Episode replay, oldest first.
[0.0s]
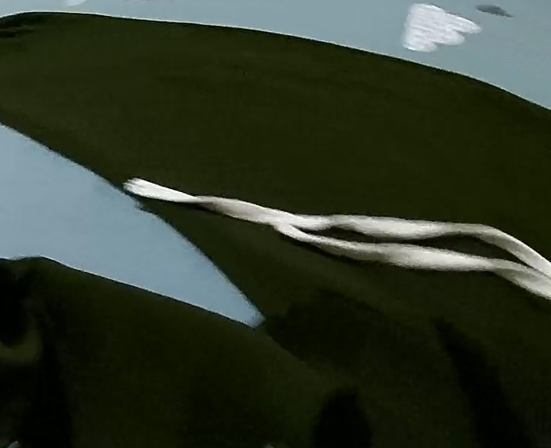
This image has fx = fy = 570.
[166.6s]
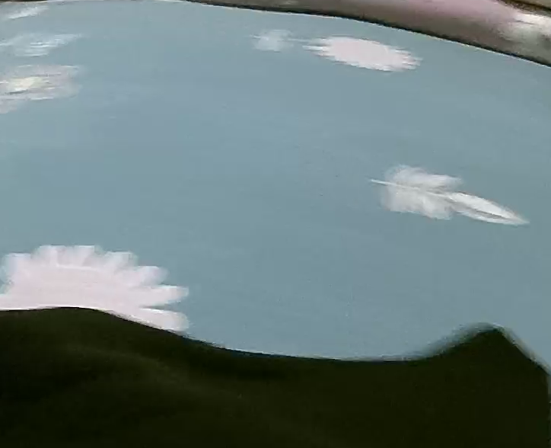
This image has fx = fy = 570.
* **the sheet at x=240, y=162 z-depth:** 49 cm
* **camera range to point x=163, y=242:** 39 cm
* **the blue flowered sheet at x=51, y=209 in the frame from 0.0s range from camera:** 35 cm
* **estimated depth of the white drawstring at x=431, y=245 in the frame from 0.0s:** 28 cm
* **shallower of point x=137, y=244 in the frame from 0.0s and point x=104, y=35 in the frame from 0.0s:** Point x=137, y=244 in the frame from 0.0s
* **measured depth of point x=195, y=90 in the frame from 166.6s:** 64 cm
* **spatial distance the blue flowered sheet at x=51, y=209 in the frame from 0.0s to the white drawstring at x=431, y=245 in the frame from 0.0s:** 24 cm
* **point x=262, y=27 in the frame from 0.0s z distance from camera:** 55 cm
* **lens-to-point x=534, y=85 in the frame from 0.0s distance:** 43 cm
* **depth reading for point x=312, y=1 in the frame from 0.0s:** 61 cm
